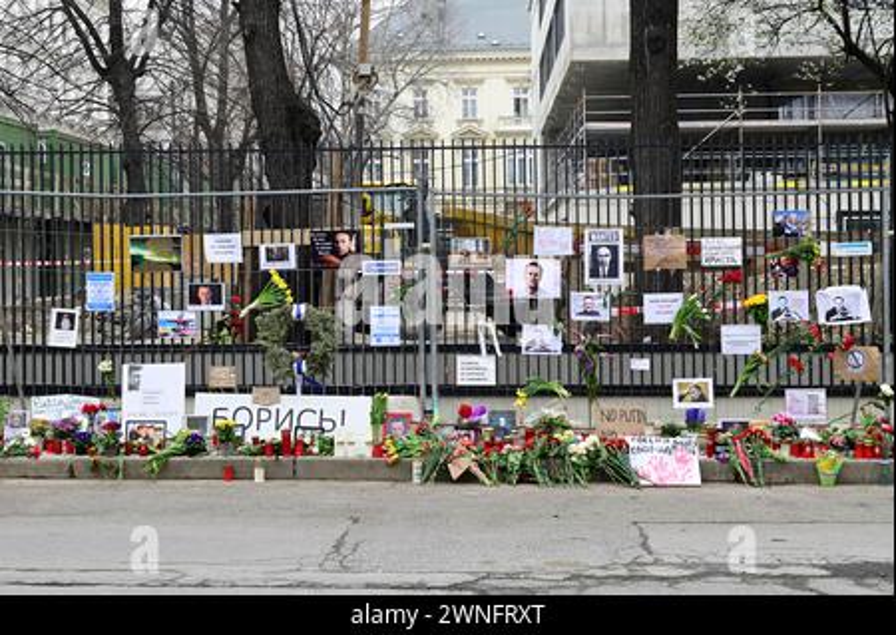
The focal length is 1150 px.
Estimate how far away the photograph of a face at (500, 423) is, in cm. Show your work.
Edge pixels: (502, 409), (502, 438)
Real size ≈ 28.4 cm
Size in pixels = 438 - 409 = 29 px
Depth = focal length · real size / size in pixels = 1150 · 28.4 / 29 = 1126.2 cm
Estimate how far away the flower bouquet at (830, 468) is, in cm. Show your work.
Edge pixels: (829, 450), (829, 486)
Real size ≈ 33.7 cm
Size in pixels = 486 - 450 = 36 px
Depth = focal length · real size / size in pixels = 1150 · 33.7 / 36 = 1076.5 cm
